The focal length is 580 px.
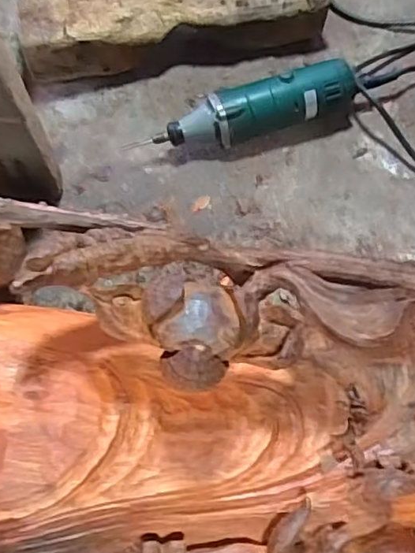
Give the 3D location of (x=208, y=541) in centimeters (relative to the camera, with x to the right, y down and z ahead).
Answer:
(0.1, 10.7, 24.0)

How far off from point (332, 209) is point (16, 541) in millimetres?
441

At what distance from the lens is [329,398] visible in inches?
9.63

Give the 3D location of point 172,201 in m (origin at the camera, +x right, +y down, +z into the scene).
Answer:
(-0.034, -0.075, 0.573)

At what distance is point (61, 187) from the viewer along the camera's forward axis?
564 mm

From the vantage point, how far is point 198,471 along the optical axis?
0.757ft

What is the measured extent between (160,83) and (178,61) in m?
0.032

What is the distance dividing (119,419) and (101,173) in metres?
0.406

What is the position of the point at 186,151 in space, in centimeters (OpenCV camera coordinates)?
(-2.1, -13.0, 59.4)

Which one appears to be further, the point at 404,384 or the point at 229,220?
the point at 229,220

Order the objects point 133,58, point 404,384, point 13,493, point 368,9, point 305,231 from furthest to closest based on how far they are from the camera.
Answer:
point 368,9 > point 133,58 > point 305,231 > point 404,384 > point 13,493

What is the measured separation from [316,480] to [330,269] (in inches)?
3.66

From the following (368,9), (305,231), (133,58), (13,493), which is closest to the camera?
(13,493)

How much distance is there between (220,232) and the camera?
552 millimetres

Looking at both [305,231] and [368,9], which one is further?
[368,9]

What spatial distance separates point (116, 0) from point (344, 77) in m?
0.249

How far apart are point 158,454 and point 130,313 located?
56 millimetres

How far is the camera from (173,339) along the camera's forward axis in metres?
0.211

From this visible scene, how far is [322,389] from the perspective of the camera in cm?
24.7

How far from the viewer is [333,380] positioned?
24.5 centimetres

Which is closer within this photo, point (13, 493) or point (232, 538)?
point (13, 493)

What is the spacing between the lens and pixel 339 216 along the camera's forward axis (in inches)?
22.45

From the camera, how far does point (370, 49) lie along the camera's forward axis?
661 millimetres
